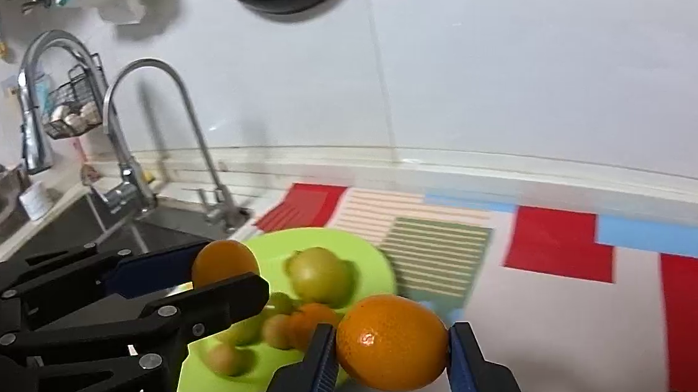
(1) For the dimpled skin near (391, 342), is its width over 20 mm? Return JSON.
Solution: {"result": true}
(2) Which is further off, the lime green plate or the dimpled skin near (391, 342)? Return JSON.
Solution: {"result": "lime green plate"}
